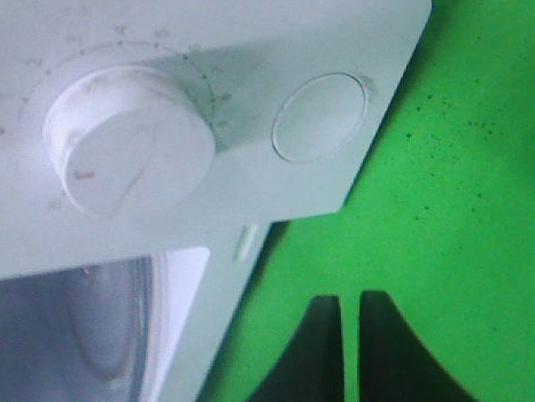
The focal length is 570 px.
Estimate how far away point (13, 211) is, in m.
0.148
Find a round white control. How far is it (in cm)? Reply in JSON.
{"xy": [130, 144], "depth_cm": 13.0}
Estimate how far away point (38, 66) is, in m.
0.124
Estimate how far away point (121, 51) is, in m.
0.131
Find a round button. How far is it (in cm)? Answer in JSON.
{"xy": [320, 116], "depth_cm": 17.8}
